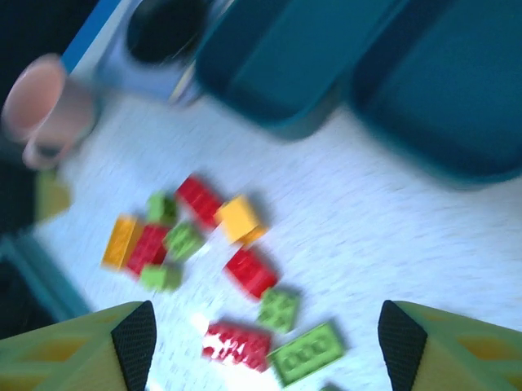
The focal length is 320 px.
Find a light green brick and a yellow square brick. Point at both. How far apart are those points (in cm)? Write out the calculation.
Light green brick: at (318, 348), depth ≈ 28.1 cm
Yellow square brick: at (243, 227), depth ≈ 31.5 cm
Difference in the image plane ≈ 12.5 cm
Depth difference = 31.5 − 28.1 = 3.4 cm
Straight-line distance = √(difference in the image plane² + depth difference²) = √(12.5² + 3.4²) = 13.0 cm
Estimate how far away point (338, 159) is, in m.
0.332
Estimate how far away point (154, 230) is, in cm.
36.9
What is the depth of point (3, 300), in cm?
40.4
